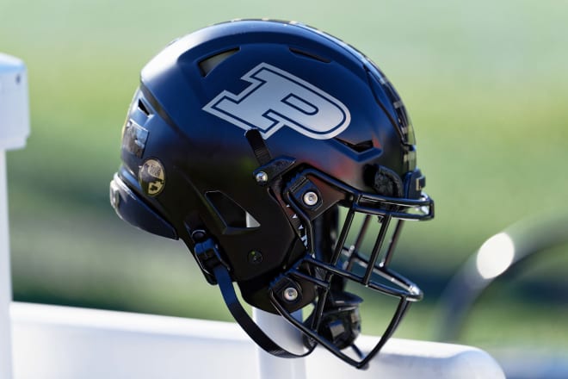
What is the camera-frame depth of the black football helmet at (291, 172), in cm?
398.4
